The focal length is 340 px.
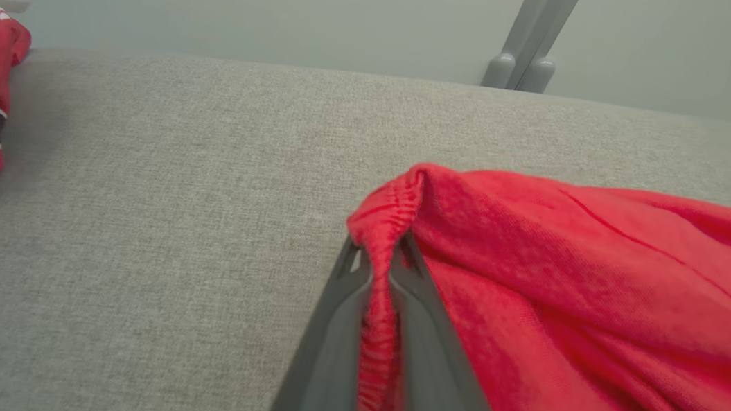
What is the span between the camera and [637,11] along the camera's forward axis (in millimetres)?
448

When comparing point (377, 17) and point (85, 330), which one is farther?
point (377, 17)

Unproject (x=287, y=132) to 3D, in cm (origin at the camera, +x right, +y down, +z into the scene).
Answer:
(-4.5, -4.3, 20.0)

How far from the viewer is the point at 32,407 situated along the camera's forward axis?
0.11m

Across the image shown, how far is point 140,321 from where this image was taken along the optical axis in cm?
13.0

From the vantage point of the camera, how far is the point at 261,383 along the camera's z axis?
12.2cm

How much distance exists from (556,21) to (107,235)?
57.2 centimetres

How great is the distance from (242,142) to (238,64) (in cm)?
8.6

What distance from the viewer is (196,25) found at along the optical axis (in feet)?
1.60

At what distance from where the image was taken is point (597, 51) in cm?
50.2

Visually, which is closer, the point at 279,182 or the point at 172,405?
the point at 172,405

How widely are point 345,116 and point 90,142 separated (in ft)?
0.47

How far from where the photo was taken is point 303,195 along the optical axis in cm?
17.2

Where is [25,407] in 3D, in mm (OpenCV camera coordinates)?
(-120, 71, 110)

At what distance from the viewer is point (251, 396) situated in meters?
0.12

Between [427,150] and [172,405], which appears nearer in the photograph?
[172,405]

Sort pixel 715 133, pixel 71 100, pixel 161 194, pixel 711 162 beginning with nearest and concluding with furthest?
pixel 161 194 < pixel 71 100 < pixel 711 162 < pixel 715 133

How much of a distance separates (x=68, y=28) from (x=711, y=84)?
3.319 feet

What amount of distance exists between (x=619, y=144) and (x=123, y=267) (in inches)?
11.83

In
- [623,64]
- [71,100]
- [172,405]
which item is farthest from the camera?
[623,64]

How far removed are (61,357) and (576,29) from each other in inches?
24.79

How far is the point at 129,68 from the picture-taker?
0.748ft

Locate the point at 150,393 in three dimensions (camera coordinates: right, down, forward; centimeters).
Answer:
(-7.7, 6.7, 11.7)
